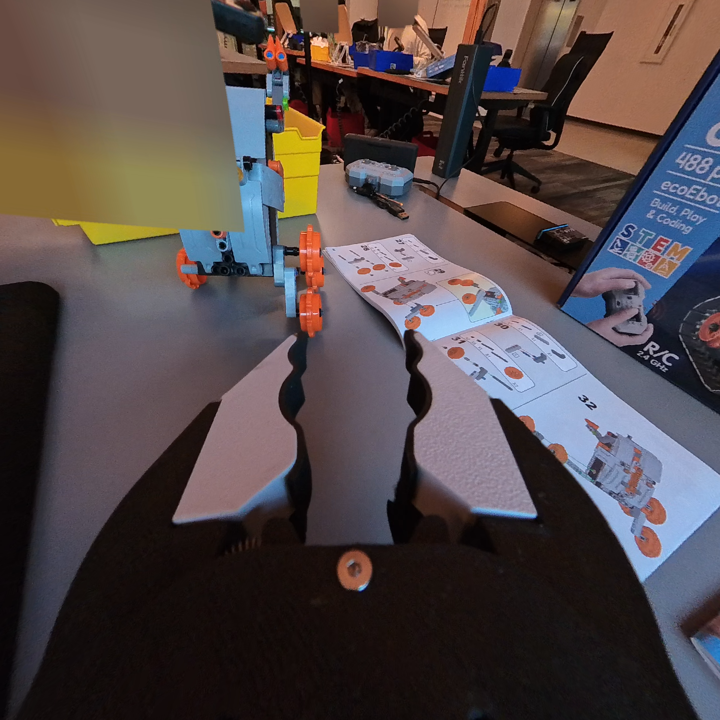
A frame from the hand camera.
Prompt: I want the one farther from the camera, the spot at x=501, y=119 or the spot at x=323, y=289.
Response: spot at x=501, y=119

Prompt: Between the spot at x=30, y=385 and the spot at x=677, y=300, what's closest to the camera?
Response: spot at x=30, y=385

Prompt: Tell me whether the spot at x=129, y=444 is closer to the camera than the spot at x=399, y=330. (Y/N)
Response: Y.

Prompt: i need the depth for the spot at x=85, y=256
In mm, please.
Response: 319

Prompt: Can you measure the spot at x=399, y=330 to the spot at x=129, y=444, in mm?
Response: 201

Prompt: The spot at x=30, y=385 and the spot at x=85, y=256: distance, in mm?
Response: 195

